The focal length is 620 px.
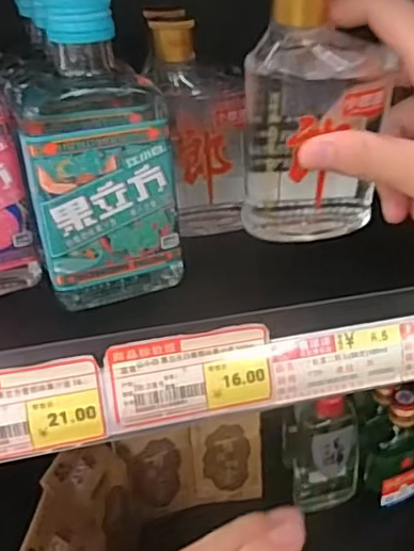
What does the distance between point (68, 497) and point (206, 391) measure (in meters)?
0.280

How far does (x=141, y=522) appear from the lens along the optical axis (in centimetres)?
60.5

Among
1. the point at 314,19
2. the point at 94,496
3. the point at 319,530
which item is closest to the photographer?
the point at 314,19

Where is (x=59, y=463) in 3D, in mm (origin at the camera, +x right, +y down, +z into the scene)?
(-113, 146, 522)

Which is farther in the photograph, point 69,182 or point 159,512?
point 159,512

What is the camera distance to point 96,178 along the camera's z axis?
0.986 ft

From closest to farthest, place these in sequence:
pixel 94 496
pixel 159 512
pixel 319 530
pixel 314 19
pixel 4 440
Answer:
1. pixel 314 19
2. pixel 4 440
3. pixel 94 496
4. pixel 159 512
5. pixel 319 530

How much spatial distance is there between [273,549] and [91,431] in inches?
3.93

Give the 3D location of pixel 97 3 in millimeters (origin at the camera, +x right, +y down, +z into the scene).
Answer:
(-48, -120, 277)

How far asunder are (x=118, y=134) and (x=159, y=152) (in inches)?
0.84

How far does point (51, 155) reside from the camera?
0.940 ft

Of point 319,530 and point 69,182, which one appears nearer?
point 69,182

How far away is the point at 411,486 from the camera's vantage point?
2.016 ft

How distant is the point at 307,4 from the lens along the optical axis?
23.5 cm

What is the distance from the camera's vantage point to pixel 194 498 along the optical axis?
641 mm

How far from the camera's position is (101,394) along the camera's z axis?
0.908 ft

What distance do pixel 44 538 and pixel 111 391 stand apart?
0.823 feet

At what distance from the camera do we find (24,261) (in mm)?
347

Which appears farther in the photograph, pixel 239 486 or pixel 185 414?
pixel 239 486

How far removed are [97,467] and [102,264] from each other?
28.3cm

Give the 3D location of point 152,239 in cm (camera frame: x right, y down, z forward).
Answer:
(-2.7, -1.9, 32.5)

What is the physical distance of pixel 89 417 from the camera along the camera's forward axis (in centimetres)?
27.7
